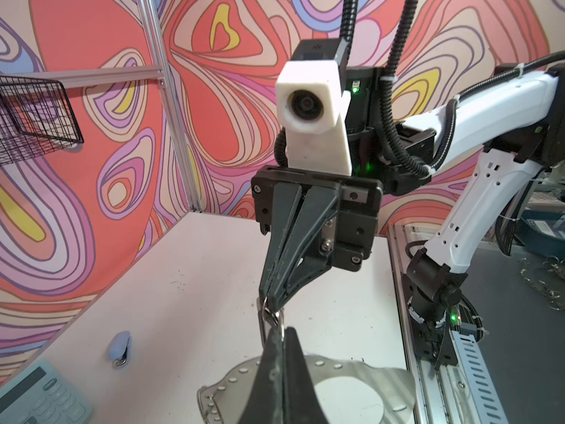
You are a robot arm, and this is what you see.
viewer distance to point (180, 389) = 0.42 metres.
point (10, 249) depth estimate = 0.45 metres.
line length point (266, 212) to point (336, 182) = 0.07 metres.
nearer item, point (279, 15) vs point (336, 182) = Point (336, 182).
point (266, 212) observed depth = 0.21 metres.
